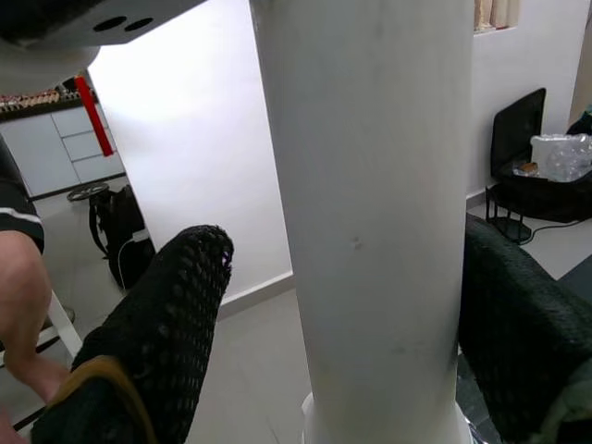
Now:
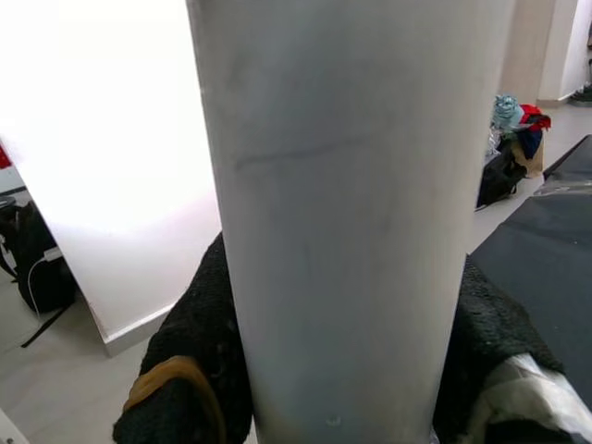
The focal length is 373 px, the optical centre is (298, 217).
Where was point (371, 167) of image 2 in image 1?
out of view
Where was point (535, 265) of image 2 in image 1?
out of view
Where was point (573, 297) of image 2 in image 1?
out of view
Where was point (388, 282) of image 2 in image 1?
out of view
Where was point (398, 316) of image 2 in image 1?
out of view
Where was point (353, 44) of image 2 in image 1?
out of view
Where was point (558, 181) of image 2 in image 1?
out of view
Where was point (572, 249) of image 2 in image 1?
out of view
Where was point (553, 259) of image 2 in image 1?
out of view
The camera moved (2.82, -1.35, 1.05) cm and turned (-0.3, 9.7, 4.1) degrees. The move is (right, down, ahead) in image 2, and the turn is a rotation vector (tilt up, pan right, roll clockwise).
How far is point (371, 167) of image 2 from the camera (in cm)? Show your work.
In image 1: out of view, so can't triangulate
Depth by eye: about 5.5 cm
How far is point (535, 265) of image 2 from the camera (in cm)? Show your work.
In image 1: out of view, so can't triangulate
Depth by eye: about 35.7 cm
